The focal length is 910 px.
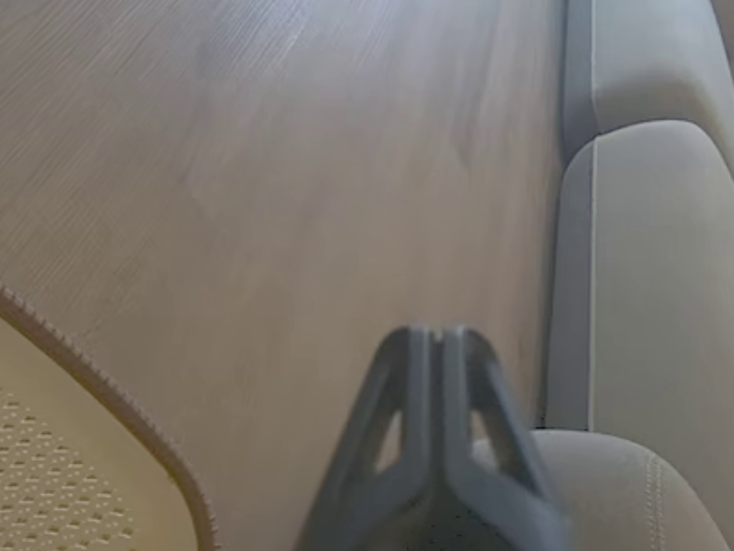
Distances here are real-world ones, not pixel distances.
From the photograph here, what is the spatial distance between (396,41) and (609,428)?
633 millimetres

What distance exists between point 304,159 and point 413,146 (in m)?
0.309

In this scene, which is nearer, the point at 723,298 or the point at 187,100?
the point at 187,100

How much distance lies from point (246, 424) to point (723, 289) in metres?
0.839

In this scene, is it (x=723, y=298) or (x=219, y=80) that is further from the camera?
(x=723, y=298)

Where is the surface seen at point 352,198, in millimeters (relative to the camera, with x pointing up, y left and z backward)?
(92, 17, -1088)

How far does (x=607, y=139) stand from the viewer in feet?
5.712

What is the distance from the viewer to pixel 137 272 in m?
0.745

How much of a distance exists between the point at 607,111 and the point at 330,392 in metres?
1.149

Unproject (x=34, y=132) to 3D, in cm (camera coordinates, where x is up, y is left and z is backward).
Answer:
(10.7, 24.4, -69.1)

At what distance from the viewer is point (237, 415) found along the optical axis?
0.807 m

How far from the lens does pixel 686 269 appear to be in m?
1.385

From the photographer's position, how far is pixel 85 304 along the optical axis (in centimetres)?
68.9

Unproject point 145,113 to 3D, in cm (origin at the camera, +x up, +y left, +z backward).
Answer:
(14.1, 19.1, -80.2)

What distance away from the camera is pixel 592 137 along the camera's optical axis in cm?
185.1

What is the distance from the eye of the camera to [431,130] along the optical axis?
1344mm

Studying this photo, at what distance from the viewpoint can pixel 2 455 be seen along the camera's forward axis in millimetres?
517

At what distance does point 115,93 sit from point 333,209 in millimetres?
324

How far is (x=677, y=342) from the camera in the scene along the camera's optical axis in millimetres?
1289

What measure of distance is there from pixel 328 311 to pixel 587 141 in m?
1.064
